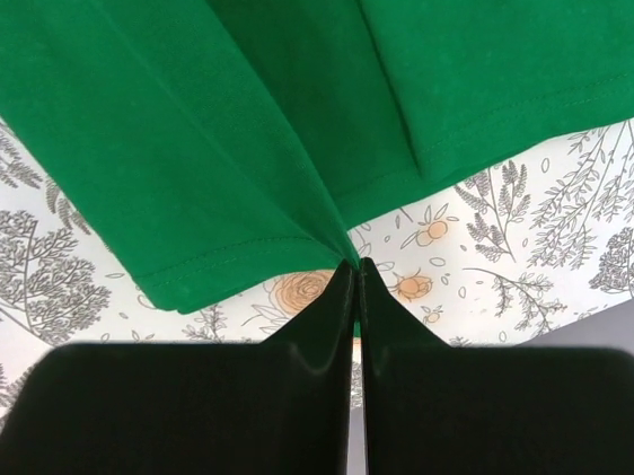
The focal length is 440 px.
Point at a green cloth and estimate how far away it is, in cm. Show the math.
Pixel: (389, 86)
Edges: (9, 122), (609, 122)
Size in the image = 609 − 9 = 600 px
True size ≈ 23.5 cm
Depth = focal length × true size / size in the image = 440 × 23.5 / 600 = 17.2 cm
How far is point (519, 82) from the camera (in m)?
0.182
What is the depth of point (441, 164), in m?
0.190
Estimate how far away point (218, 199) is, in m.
0.184
